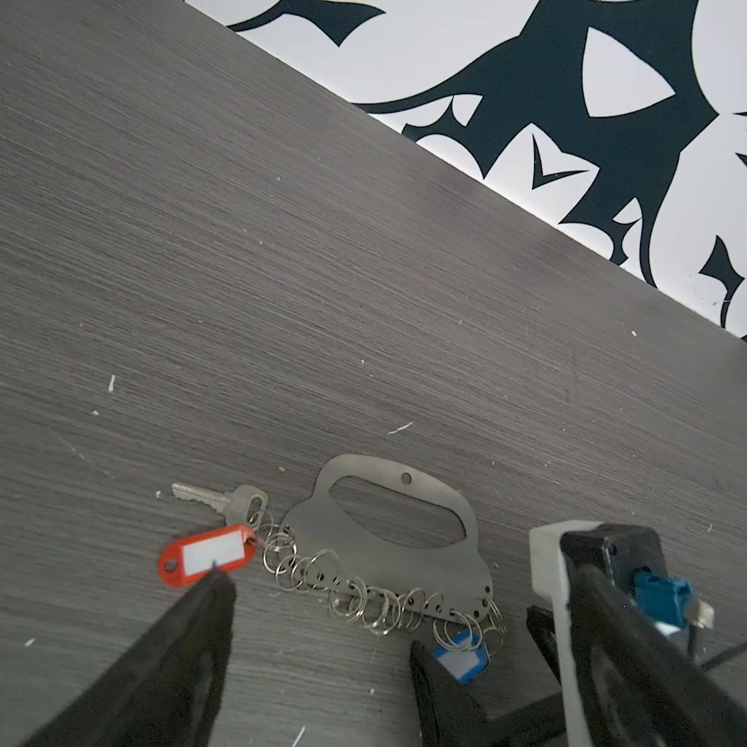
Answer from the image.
**Question:** In this photo, which way should my eyes move to go from the blue tag at 460,660 to the red tag at 208,554, right or left?
**Answer:** left

**Question:** If the blue tag at 460,660 tows the red tag at 208,554 behind it, which way is the pair heading in the image, left or right?
**Answer:** right

